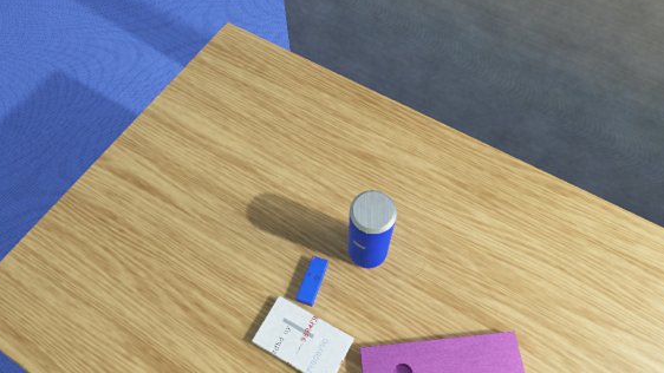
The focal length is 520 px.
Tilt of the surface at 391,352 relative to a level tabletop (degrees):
0
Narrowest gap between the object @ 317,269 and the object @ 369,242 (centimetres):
2.9
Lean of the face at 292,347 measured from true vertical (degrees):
90
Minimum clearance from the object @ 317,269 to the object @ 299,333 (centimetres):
0.6
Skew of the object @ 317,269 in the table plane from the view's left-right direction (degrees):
70
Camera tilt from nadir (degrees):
26
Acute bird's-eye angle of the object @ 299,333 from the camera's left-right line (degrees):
29
